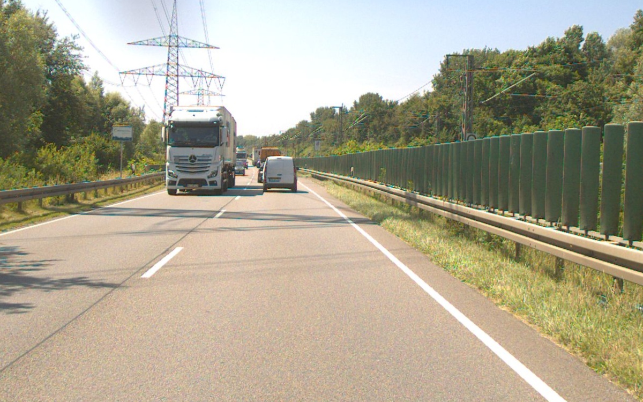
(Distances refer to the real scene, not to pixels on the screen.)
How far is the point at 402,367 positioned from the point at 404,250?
8.94 m

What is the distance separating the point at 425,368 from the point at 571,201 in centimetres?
524

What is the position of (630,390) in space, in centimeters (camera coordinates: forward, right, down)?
(606, 213, 124)

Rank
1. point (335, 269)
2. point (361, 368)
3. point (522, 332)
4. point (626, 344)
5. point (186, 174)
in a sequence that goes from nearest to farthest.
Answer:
point (361, 368) → point (626, 344) → point (522, 332) → point (335, 269) → point (186, 174)

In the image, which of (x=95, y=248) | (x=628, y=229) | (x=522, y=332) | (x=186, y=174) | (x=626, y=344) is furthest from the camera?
(x=186, y=174)

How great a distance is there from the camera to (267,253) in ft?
48.0

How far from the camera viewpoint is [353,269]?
12.6m

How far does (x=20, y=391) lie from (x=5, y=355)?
1159mm

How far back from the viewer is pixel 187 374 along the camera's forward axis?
248 inches

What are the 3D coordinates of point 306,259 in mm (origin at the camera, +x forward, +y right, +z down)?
(13736, -235, 884)

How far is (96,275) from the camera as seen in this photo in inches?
452

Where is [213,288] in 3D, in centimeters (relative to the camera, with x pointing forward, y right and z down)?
(1048, -131, 100)

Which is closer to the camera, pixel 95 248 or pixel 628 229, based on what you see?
pixel 628 229

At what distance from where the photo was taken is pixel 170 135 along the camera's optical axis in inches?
1571

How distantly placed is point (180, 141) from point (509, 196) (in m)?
28.3

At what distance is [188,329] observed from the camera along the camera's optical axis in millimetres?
7901

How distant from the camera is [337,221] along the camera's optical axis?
22.8 meters

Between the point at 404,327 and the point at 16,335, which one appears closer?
the point at 16,335

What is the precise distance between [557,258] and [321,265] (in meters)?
3.47

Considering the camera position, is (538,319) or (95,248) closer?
(538,319)

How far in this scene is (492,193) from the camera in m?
15.2

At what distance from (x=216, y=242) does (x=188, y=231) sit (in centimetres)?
214

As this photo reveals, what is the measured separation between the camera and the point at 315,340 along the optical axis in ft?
24.6
